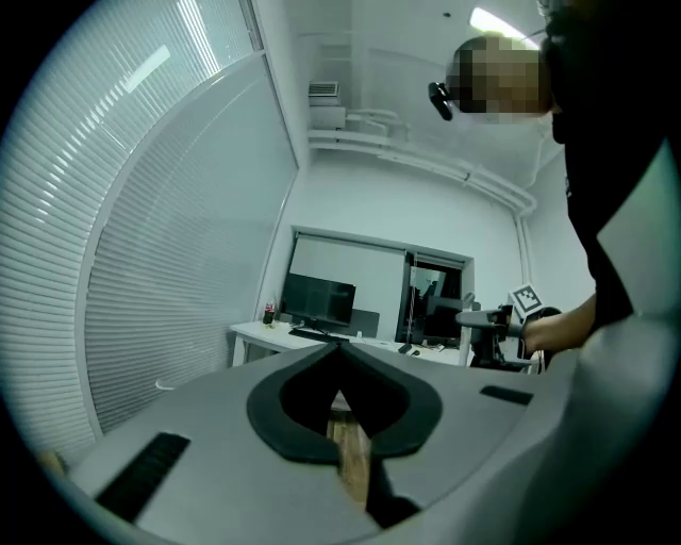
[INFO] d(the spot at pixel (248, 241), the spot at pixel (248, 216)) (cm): 17
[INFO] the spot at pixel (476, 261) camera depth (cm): 157
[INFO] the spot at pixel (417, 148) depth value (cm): 138
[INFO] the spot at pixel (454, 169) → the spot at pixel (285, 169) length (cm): 195
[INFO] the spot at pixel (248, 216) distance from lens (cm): 97
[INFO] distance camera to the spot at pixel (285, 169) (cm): 131
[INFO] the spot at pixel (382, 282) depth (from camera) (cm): 167
